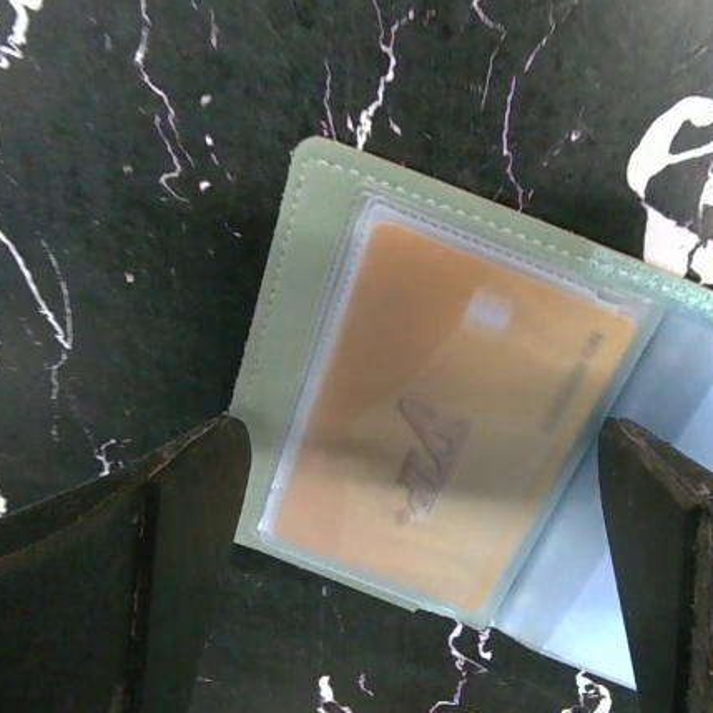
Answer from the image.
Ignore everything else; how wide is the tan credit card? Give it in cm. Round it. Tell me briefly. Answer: The tan credit card: about 6 centimetres.
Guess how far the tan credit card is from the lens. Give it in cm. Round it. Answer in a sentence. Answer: The tan credit card sits about 15 centimetres away.
